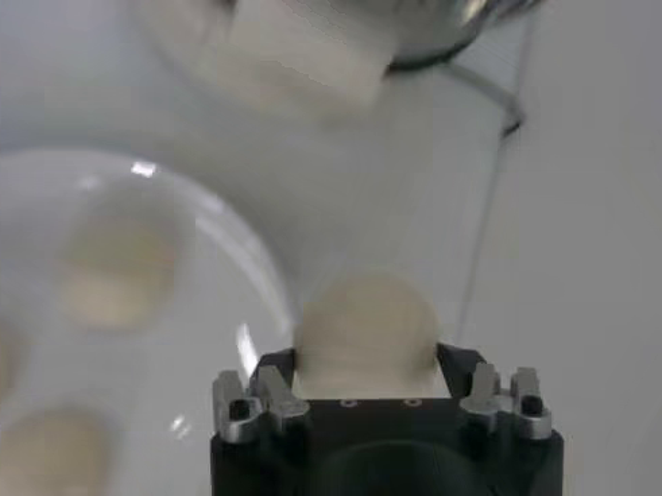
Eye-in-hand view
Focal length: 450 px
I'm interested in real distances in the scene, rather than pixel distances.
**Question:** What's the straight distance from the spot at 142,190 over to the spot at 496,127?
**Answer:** ~15.7 in

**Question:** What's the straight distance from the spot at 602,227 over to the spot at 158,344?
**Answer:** ~15.5 in

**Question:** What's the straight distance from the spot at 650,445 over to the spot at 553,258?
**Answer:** ~7.0 in

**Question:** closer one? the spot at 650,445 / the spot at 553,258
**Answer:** The spot at 650,445.

